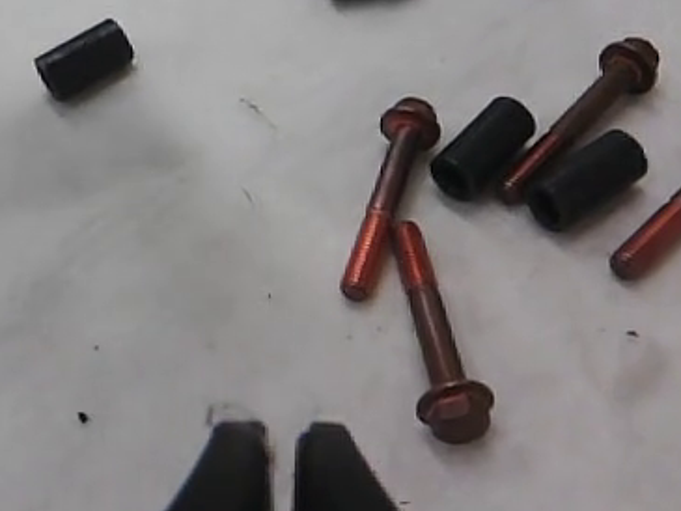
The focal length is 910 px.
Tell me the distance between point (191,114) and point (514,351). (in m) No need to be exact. ~0.15 m
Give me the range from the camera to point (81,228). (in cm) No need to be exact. The camera is 30 cm from point (81,228).
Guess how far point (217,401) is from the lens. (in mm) I'd estimate 261 mm.
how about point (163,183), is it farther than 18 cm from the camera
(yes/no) Yes.
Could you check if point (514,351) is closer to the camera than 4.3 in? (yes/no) No.
